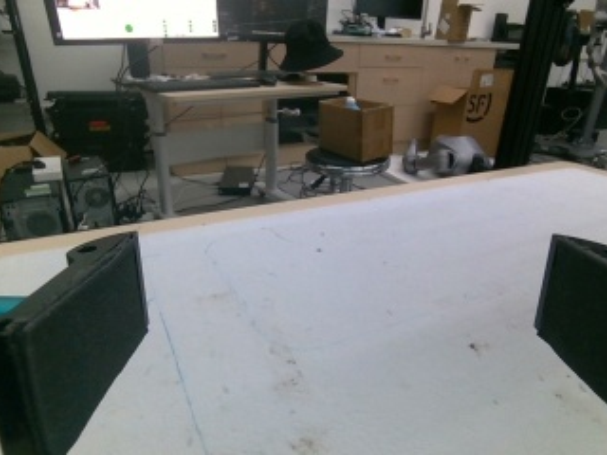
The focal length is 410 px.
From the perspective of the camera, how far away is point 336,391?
0.740 feet

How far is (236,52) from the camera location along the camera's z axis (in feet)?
8.281

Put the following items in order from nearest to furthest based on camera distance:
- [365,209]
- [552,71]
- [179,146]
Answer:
[365,209], [179,146], [552,71]

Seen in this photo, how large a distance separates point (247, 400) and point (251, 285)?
115 millimetres

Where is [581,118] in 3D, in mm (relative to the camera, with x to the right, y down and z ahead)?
(2269, -892, 3358)

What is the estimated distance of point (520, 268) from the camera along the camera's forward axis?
1.175 feet

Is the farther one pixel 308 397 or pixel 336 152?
pixel 336 152

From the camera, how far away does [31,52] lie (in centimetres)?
249.7

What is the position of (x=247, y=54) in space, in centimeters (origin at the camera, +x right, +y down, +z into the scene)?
(-34.9, -108.1, 255.3)

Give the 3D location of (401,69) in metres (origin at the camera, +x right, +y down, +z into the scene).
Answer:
(0.729, -1.186, 3.079)

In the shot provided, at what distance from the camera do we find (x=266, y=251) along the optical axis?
0.376 meters

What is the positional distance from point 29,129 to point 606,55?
13.513 ft

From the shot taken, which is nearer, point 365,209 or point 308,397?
point 308,397

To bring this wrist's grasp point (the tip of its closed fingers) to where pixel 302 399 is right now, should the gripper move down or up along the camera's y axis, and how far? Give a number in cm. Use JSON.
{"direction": "down", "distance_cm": 8.5}

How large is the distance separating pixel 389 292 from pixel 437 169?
7.745 feet

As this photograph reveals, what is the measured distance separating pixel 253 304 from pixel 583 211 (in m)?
0.415

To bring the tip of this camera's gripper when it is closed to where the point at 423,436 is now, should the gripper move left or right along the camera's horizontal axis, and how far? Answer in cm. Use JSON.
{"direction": "right", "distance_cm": 5.0}

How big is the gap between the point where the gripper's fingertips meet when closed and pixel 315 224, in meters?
0.318

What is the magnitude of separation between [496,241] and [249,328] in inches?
10.51

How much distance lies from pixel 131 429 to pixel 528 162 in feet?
5.386

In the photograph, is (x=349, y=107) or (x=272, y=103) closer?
(x=349, y=107)

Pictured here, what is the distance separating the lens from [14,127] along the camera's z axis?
101.10 inches

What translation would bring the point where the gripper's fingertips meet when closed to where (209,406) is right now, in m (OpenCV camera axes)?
(-0.058, 0.086, 0.101)

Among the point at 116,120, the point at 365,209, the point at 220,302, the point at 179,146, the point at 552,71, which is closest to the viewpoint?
the point at 220,302

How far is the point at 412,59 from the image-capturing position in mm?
3095

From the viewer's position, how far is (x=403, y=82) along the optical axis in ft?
10.257

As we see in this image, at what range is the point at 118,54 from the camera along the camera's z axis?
268.9 centimetres
